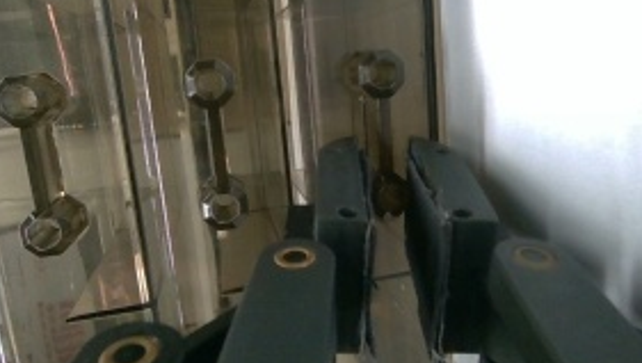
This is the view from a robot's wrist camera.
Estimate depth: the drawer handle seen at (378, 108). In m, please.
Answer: 0.094 meters
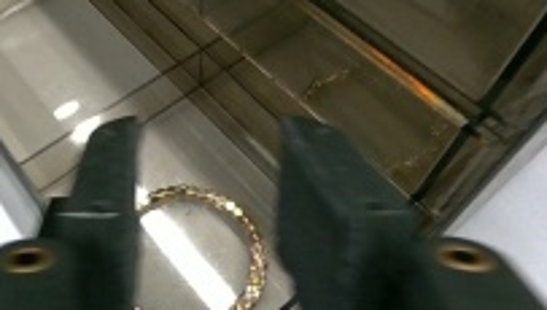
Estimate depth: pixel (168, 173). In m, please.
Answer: 0.173 meters
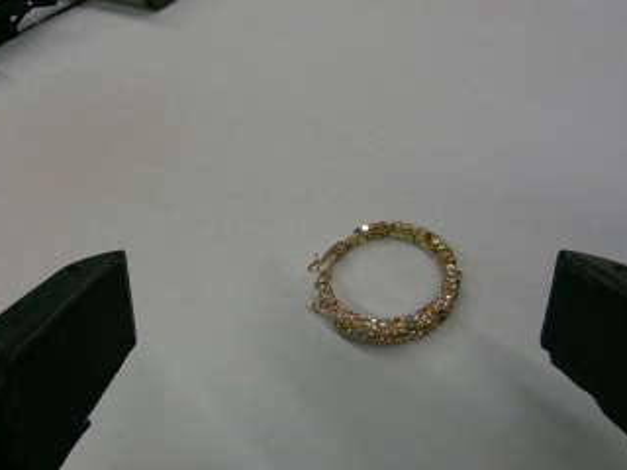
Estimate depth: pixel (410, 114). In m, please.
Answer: 0.192 meters
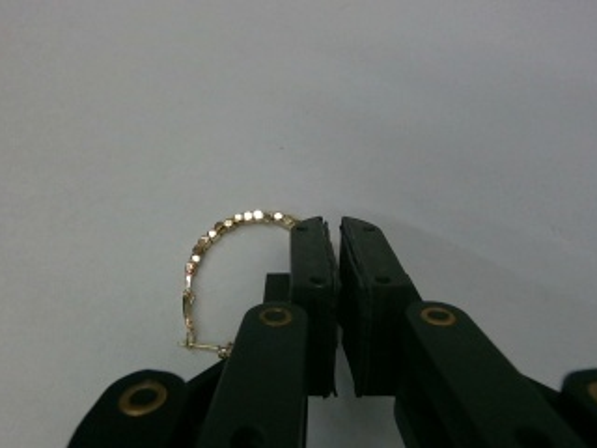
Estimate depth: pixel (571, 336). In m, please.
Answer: 0.103 meters
